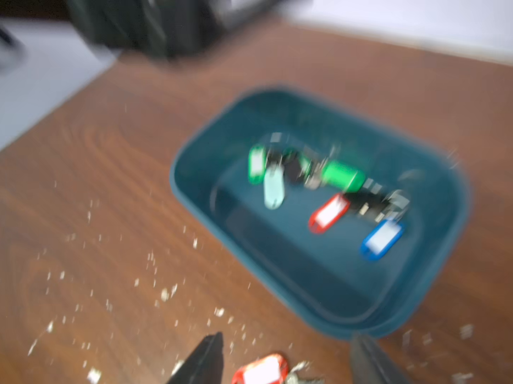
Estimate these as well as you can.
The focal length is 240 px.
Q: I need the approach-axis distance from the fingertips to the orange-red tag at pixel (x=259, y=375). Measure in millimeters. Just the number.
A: 57
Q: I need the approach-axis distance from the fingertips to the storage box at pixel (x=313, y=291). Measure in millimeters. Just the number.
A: 109
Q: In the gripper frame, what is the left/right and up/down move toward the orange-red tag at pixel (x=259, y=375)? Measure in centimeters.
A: 1.4 to the left and 11.1 down
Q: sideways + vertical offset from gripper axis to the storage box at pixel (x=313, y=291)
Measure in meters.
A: 0.034 to the right and 0.075 down
